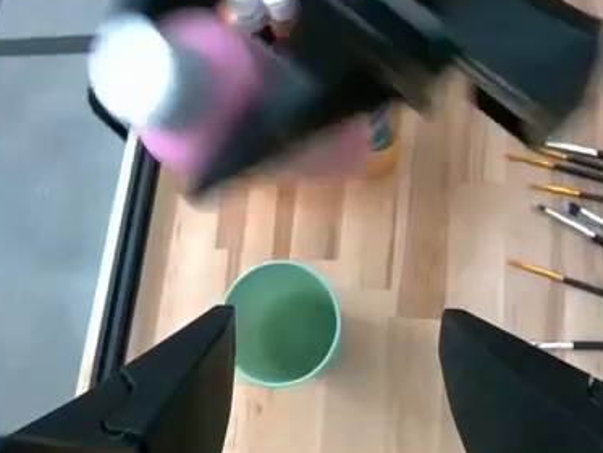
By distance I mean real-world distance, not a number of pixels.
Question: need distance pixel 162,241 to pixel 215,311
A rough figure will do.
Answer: About 16 inches.

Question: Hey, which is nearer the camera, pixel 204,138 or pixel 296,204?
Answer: Pixel 204,138.

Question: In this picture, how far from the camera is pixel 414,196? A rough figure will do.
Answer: About 18 inches.

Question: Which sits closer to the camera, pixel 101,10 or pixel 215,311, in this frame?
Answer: Pixel 215,311.

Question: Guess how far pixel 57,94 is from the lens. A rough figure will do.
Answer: About 67 inches.

